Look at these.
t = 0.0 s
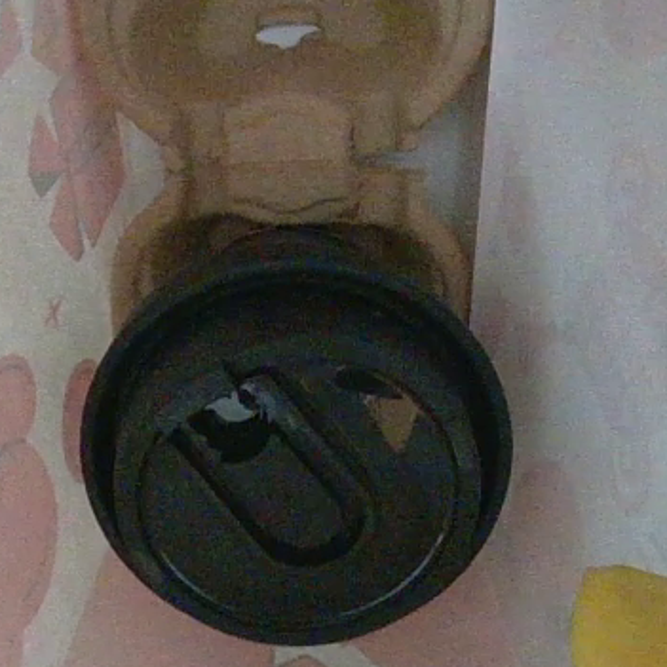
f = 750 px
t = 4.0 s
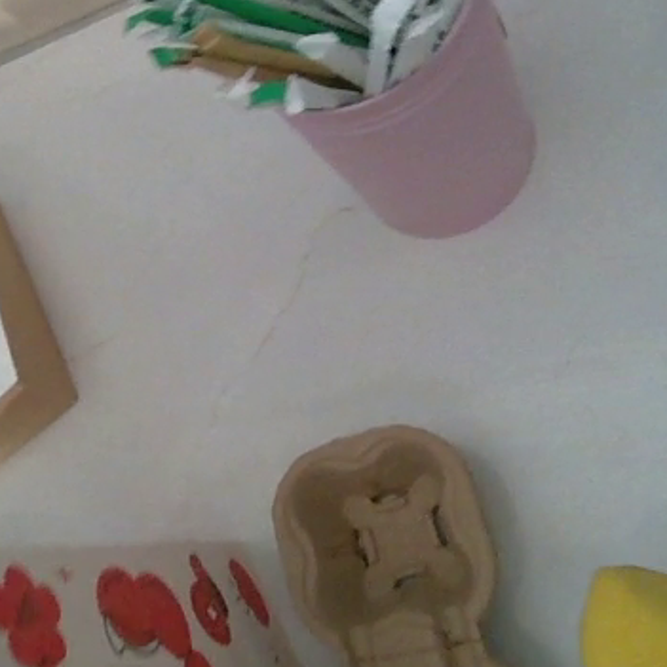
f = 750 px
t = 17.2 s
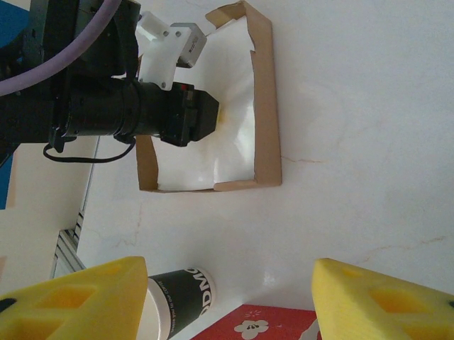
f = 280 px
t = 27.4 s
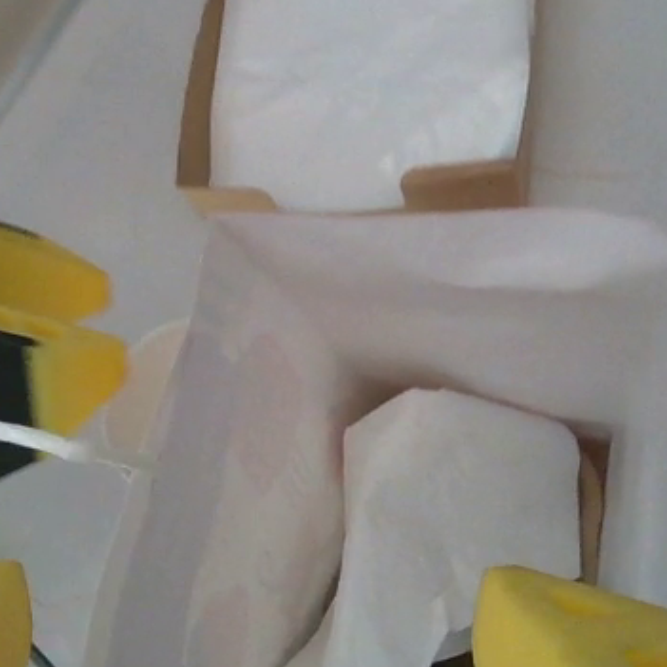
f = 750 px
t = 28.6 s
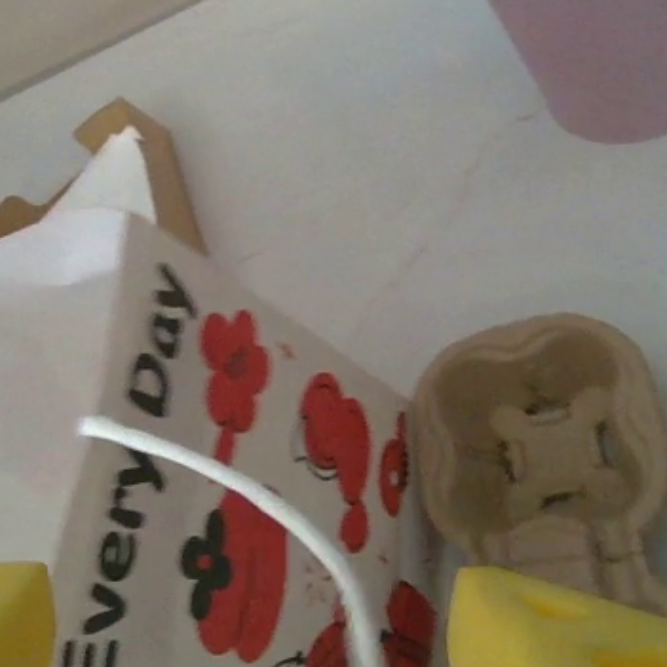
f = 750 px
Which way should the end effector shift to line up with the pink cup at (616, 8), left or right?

right

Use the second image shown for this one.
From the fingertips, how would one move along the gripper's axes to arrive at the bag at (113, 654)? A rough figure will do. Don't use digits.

left: five centimetres, down: eighteen centimetres, forward: fourteen centimetres

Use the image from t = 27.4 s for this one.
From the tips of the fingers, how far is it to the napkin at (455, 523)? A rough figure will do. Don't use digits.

twenty centimetres

